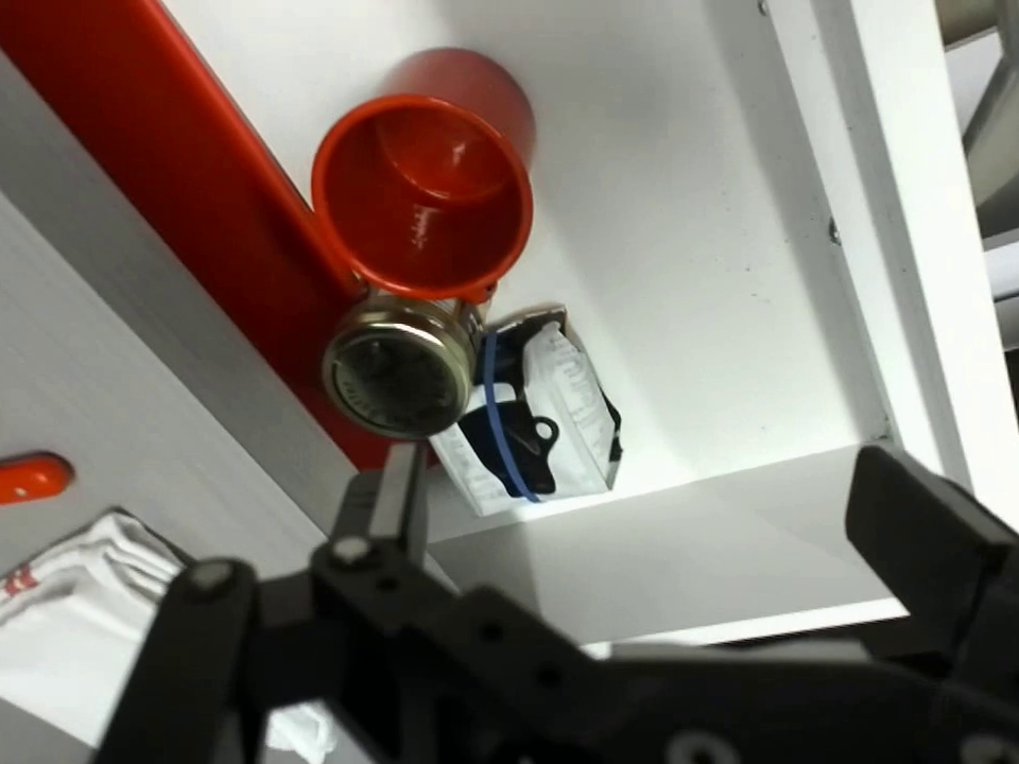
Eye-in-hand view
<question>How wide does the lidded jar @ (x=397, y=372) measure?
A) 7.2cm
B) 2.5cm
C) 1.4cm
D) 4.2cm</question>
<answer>A</answer>
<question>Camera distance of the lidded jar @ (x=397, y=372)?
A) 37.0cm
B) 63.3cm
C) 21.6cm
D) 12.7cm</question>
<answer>A</answer>
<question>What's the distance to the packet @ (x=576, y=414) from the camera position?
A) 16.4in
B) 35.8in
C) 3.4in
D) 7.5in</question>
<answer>A</answer>
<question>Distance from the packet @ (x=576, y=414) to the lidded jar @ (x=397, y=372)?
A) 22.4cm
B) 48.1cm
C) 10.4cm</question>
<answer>C</answer>
